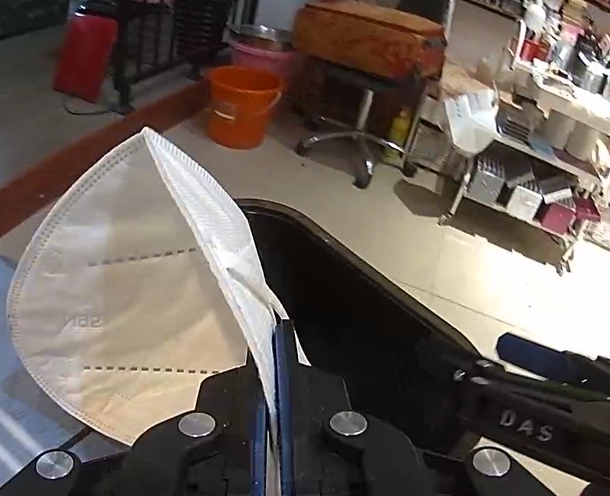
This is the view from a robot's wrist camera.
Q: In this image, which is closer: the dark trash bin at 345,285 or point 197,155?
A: dark trash bin at 345,285
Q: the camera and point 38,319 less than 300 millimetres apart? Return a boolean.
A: True
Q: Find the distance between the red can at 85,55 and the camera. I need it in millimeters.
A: 1434
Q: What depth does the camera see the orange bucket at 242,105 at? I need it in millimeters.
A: 1601
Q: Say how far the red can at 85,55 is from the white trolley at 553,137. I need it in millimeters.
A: 1742
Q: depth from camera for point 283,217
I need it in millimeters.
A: 402
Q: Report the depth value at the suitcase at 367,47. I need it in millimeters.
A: 1406
